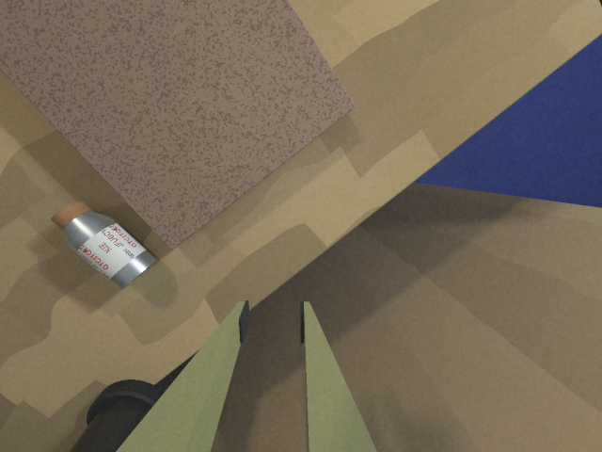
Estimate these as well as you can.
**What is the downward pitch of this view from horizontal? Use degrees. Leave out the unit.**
76

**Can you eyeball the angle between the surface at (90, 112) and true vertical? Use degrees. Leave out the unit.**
90

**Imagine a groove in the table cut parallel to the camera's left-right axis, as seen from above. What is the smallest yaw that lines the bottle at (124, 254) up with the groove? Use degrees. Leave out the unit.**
50

